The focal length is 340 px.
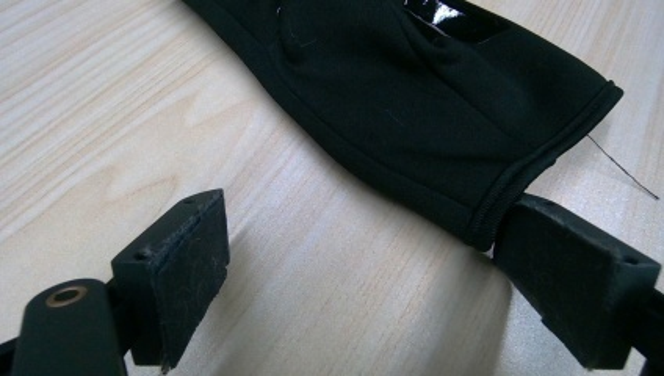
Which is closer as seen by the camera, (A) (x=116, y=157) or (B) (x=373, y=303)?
(B) (x=373, y=303)

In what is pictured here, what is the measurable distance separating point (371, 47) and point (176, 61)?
0.08 m

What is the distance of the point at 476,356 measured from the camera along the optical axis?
0.306 ft

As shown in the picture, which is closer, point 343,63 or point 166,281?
point 166,281

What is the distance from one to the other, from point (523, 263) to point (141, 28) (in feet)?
0.58

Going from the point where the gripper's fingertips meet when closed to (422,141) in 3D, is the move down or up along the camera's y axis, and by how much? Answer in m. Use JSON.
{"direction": "up", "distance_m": 0.022}

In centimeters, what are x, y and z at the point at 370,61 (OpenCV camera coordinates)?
(1.4, -4.7, 12.5)

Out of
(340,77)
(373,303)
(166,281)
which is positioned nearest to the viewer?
(166,281)

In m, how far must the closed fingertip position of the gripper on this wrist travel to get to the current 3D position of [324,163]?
0.02

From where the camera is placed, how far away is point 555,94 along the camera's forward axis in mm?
109

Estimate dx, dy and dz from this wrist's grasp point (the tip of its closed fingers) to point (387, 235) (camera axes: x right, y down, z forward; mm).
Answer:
(8, 8, -4)

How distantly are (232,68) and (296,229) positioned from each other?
0.249 ft

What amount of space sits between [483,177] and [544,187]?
32 mm

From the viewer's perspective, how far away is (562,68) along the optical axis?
0.369 ft

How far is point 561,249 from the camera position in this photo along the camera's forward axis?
0.231 ft

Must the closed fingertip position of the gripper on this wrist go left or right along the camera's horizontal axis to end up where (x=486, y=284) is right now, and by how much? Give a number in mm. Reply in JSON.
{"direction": "right", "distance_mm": 37}

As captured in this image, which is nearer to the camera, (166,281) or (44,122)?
(166,281)

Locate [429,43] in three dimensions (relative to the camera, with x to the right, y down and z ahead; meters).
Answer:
(0.037, -0.054, 0.127)

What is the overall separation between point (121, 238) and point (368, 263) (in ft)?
0.26

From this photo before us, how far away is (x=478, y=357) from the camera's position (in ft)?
0.30

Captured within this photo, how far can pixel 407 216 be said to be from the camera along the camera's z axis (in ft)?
0.36

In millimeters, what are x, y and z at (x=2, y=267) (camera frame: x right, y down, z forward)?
(-101, 24, 103)

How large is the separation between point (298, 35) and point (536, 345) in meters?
0.13

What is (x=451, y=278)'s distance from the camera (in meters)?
0.10

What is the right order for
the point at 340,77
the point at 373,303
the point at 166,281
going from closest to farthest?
the point at 166,281
the point at 373,303
the point at 340,77

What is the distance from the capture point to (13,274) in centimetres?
10.2

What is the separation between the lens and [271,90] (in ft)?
0.42
